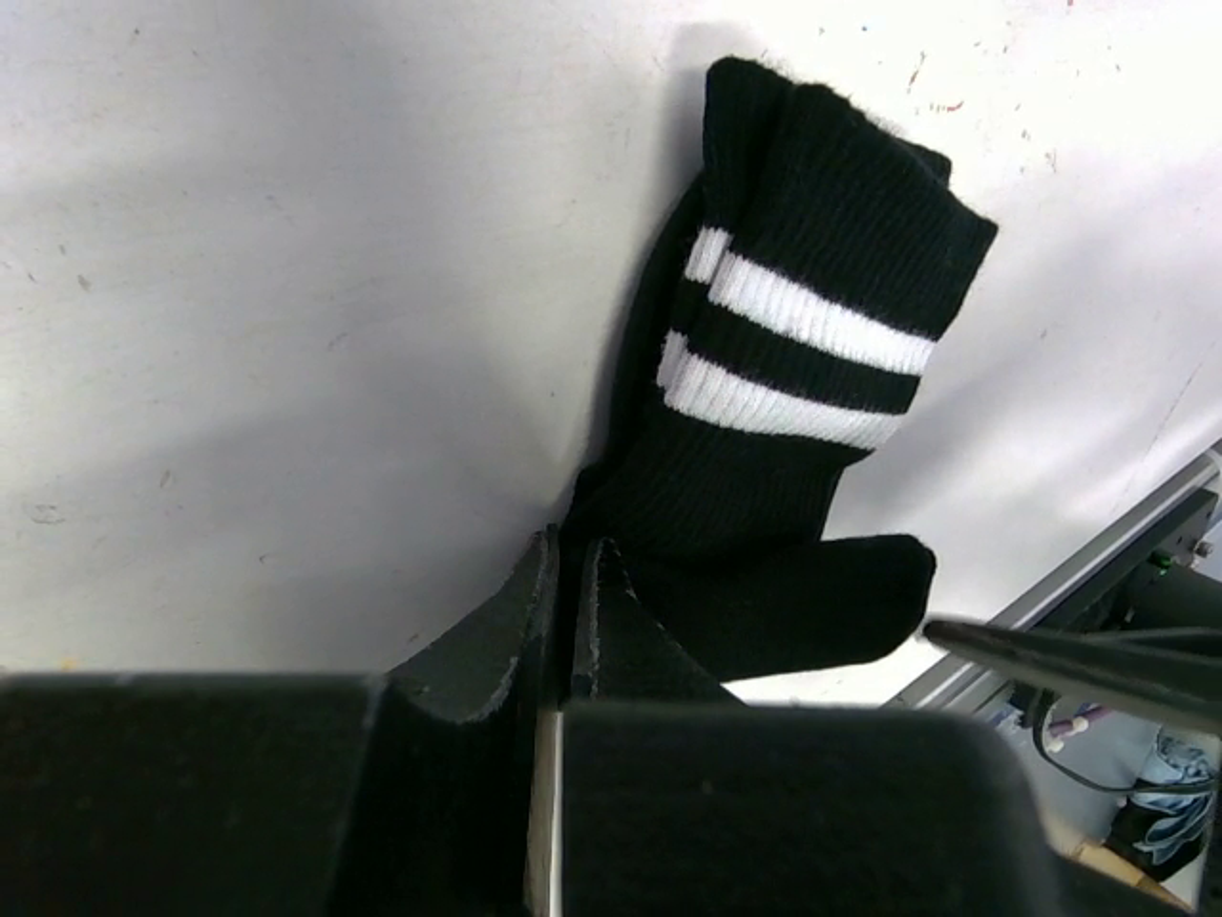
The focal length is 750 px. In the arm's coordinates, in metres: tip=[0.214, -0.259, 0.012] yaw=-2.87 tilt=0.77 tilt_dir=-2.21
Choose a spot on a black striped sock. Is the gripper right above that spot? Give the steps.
Black striped sock: pixel (802, 325)
Spot straight below the gripper: (558, 536)
Gap right in the picture ≈ 0.038 m
Gap up in the picture ≈ 0.043 m
Picture right, in the arm's axes = (cos(yaw), sin(yaw)) = (cos(-2.87), sin(-2.87)) = (-0.963, -0.268)
Picture up, in the arm's axes = (-sin(yaw), cos(yaw)) = (0.268, -0.963)
Move = gap right · picture right + gap up · picture up = 0.038 · (-0.963, -0.268) + 0.043 · (0.268, -0.963) = (-0.025, -0.052) m
New position = tip + move = (0.214, -0.259) + (-0.025, -0.052) = (0.189, -0.311) m
Distance to move = √((-0.025)² + (-0.052)²) = 0.058 m
Lined up (within 0.02 m)? 0.058 ≥ 0.02, so no
